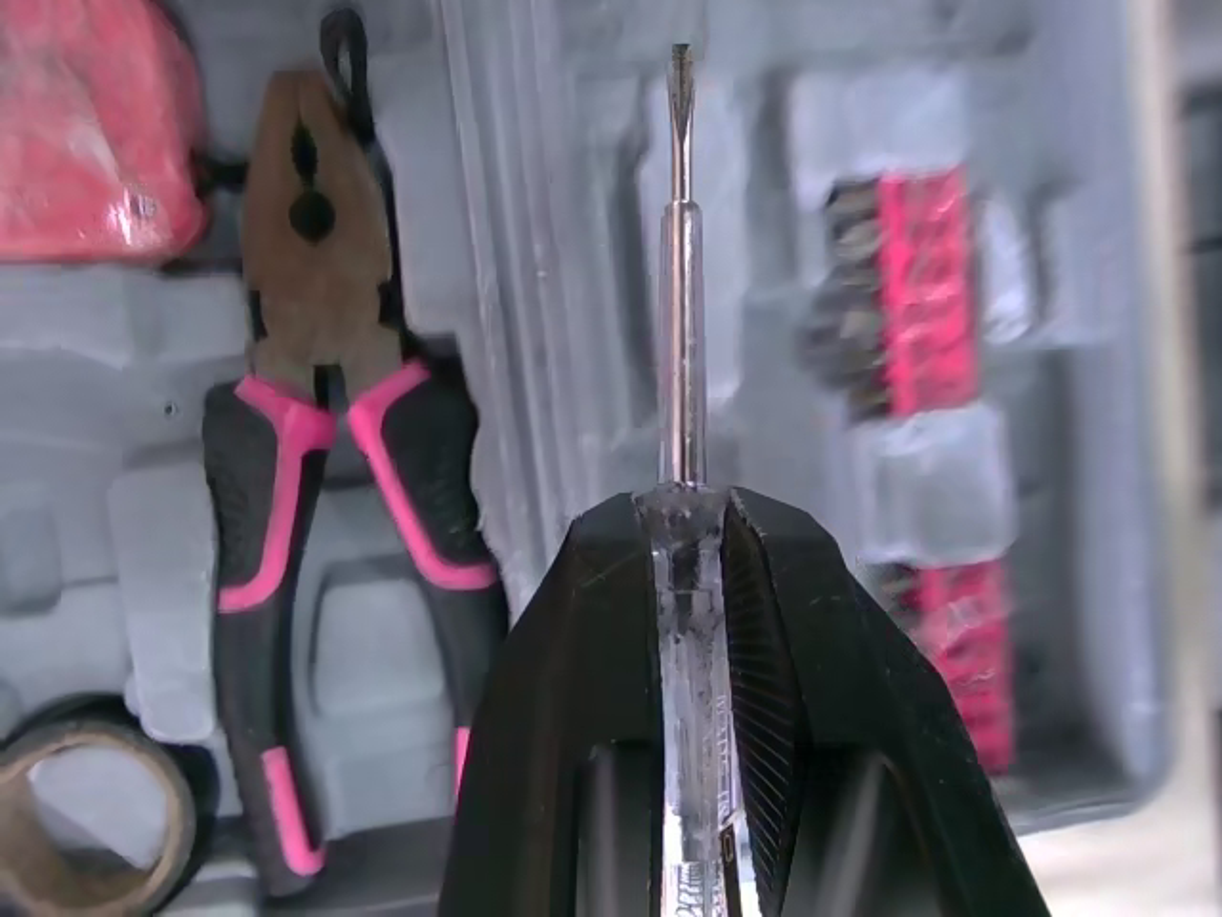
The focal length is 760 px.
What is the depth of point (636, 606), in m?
0.071
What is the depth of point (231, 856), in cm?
14.8
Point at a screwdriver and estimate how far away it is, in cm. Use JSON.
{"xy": [697, 677], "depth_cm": 9.6}
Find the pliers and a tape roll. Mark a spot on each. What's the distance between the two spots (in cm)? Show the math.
Pliers: pixel (319, 268), depth ≈ 13.8 cm
Tape roll: pixel (48, 879), depth ≈ 14.4 cm
Offset across the image ≈ 12.9 cm
Depth offset = 14.4 - 13.8 = 0.6 cm
Distance = sqrt(offset across the image^2 + depth offset^2) = sqrt(12.9^2 + 0.6^2) = 12.9 cm
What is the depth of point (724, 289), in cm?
14.7
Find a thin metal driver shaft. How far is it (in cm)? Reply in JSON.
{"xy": [680, 295], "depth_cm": 9.9}
